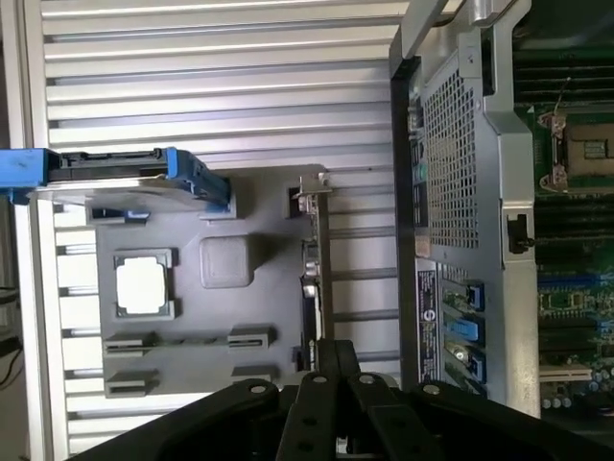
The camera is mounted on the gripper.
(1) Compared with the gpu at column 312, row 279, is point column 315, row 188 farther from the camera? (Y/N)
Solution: N
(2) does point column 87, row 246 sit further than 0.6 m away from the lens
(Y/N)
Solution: N
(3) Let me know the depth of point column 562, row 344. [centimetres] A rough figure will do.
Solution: approximately 34 cm
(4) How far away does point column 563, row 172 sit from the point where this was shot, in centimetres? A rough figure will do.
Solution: approximately 33 cm
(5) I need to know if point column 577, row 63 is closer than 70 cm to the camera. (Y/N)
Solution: Y
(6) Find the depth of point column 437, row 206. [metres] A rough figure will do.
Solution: approximately 0.28 m
